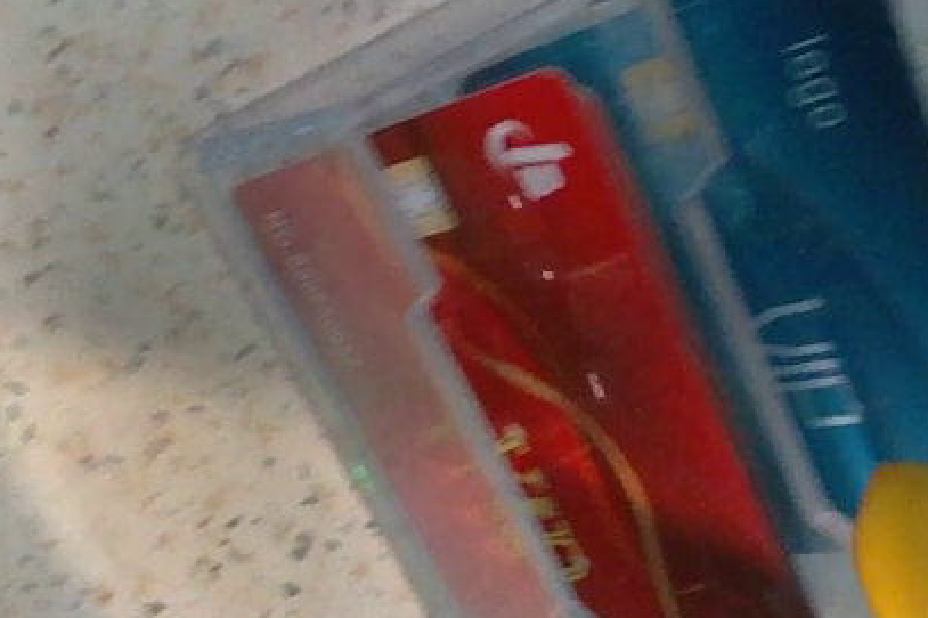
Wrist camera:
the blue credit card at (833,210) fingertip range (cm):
6.6
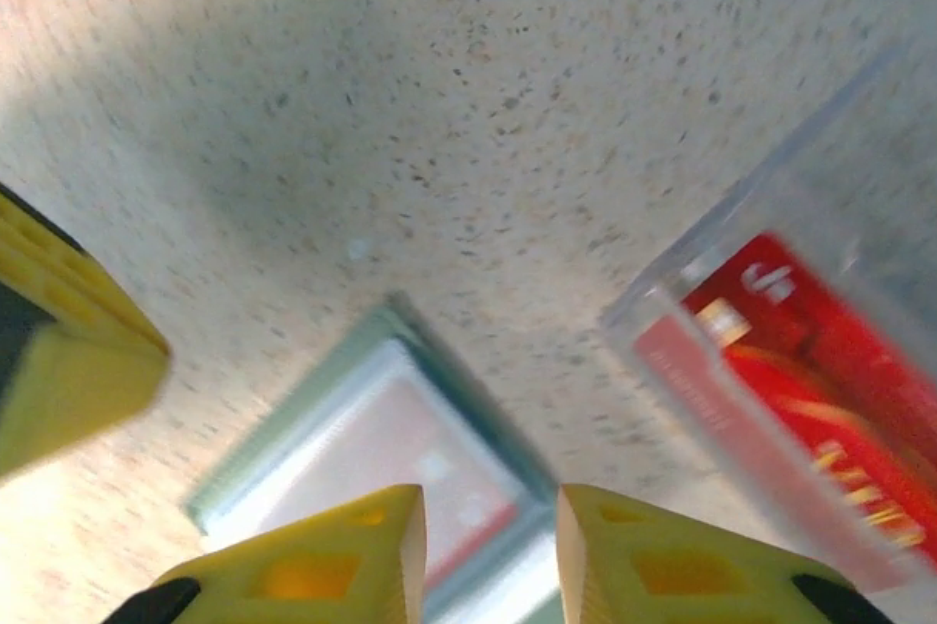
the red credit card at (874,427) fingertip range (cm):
9.6
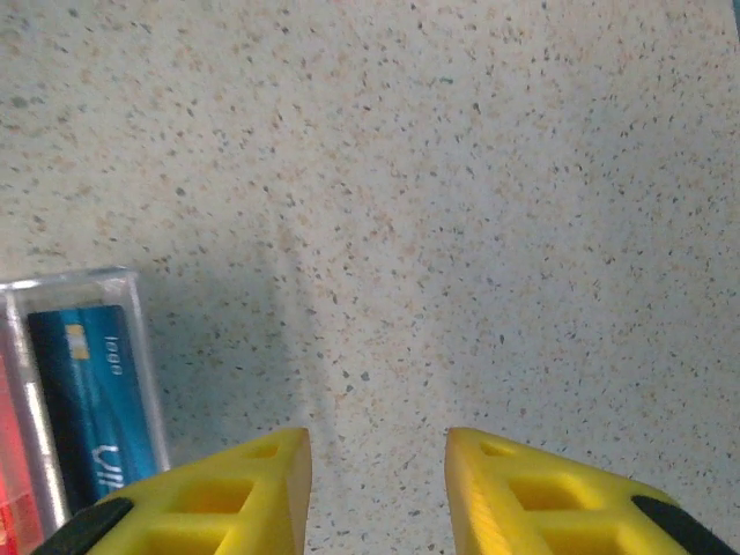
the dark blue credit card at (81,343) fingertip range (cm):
10.0
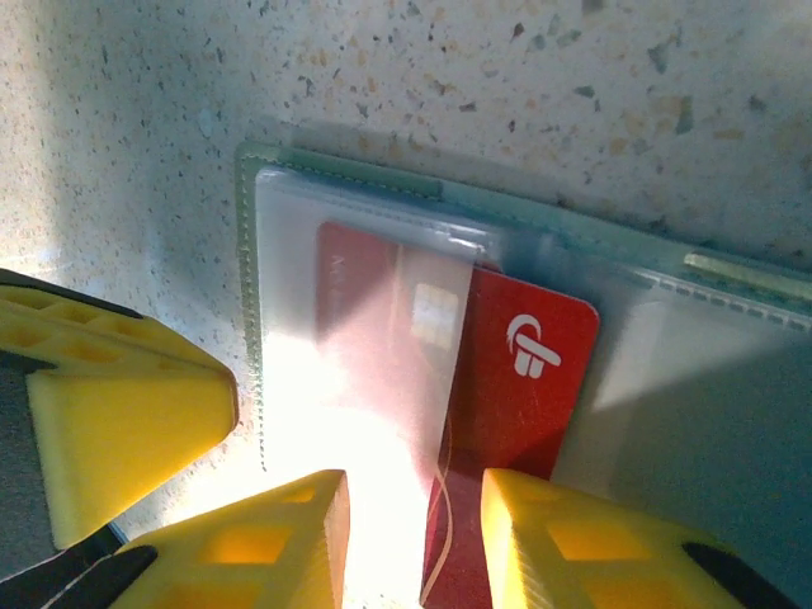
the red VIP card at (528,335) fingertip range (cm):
3.8
